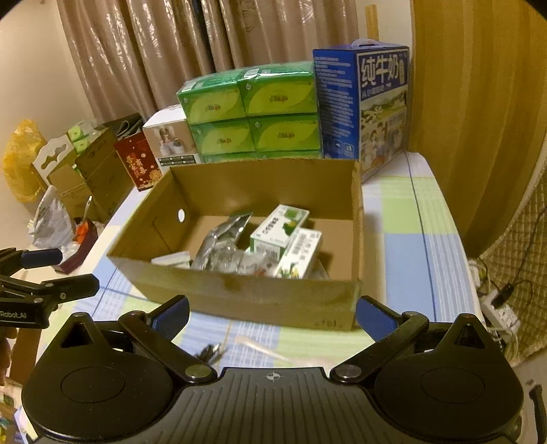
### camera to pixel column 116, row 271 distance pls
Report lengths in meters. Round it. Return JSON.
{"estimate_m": 0.46}

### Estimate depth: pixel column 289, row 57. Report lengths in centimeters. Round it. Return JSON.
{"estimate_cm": 110}

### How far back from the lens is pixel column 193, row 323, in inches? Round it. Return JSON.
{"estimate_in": 14}

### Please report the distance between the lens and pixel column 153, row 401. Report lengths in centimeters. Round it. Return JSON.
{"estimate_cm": 4}

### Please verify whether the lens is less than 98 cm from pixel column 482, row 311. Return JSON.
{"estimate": true}

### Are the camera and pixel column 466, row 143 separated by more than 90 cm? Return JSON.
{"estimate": false}

